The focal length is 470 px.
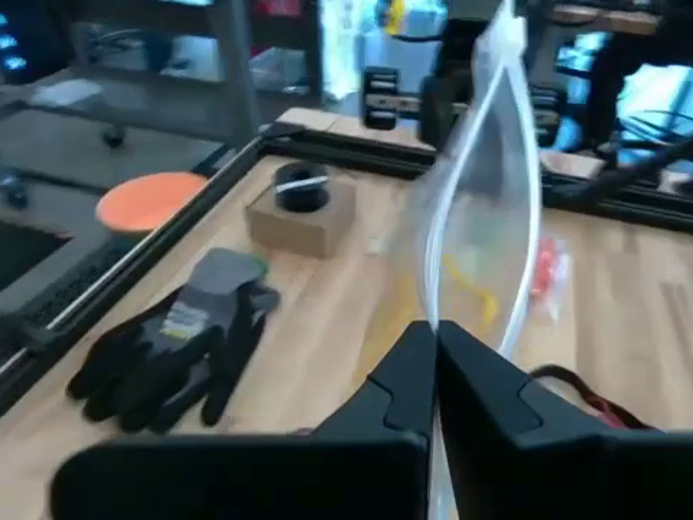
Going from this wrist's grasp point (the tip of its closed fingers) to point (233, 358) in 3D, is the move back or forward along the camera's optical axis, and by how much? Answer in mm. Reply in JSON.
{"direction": "forward", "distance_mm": 356}

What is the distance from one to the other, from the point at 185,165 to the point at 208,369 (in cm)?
209.1

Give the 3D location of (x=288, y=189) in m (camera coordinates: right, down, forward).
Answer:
(-0.067, -0.083, 0.565)

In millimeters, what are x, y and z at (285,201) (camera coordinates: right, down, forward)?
(-73, -72, 585)

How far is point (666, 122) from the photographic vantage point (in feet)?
7.63

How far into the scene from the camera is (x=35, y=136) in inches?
102.63

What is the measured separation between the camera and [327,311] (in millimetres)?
525

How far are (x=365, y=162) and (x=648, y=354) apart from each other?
478 millimetres

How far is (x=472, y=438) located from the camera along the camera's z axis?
7.1 cm

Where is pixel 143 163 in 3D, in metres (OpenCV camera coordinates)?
(-0.979, -0.468, 2.381)

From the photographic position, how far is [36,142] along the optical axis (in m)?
2.57

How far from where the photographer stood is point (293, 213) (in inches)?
22.92

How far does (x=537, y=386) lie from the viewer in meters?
0.07

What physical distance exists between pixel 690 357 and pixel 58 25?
2.67m

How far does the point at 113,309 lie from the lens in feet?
1.74

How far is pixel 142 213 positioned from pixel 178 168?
5.644ft

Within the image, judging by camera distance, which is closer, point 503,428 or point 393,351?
point 503,428

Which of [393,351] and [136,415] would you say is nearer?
[393,351]

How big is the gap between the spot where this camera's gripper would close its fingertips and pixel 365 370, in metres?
0.37

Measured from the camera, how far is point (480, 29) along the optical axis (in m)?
0.38

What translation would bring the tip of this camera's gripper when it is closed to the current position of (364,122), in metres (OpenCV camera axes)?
(-0.003, -0.152, 0.342)

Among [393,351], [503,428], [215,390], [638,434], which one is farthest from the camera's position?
[215,390]

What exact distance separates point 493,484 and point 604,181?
672mm

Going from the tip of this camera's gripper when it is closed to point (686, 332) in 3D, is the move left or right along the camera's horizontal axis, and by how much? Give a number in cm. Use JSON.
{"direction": "right", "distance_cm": 35.8}

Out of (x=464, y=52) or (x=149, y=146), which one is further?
(x=149, y=146)

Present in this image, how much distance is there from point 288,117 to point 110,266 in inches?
17.83

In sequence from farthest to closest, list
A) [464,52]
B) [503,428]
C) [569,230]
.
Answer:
[569,230], [464,52], [503,428]
